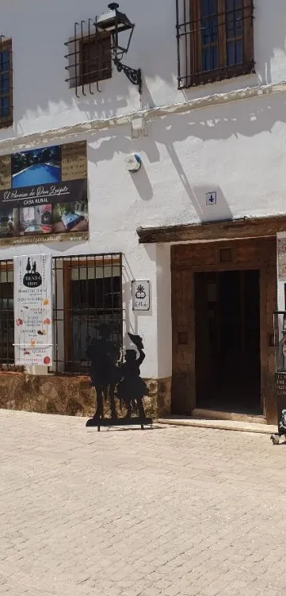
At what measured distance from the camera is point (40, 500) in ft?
17.7

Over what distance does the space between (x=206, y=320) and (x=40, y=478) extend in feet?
13.4

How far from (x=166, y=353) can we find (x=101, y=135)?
3.13 metres

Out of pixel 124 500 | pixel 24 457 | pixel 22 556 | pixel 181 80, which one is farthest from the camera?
pixel 181 80

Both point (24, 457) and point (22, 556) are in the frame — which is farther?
point (24, 457)

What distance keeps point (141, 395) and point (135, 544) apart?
3.90 metres

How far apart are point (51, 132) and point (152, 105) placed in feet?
5.64

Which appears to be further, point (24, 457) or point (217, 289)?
point (217, 289)

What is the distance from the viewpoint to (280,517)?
482 cm

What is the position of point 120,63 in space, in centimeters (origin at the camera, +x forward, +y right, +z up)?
(839, -30, 304)

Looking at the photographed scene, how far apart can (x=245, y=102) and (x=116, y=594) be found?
5831 millimetres

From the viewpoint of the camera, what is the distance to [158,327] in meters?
8.51

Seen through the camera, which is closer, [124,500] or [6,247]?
[124,500]

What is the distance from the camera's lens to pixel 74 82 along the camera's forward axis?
367 inches

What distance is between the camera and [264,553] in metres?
4.15

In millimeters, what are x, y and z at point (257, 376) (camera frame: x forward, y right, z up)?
(11549, 2026, -1400)

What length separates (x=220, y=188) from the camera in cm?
790

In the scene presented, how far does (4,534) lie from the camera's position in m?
4.66

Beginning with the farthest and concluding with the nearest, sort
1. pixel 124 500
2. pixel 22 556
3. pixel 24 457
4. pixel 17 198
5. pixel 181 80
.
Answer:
1. pixel 17 198
2. pixel 181 80
3. pixel 24 457
4. pixel 124 500
5. pixel 22 556

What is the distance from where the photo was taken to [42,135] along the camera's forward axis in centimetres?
951

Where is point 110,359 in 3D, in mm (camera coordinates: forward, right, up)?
(8351, -417, -788)

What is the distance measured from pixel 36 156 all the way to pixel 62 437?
4243mm

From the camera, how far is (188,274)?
28.2 ft
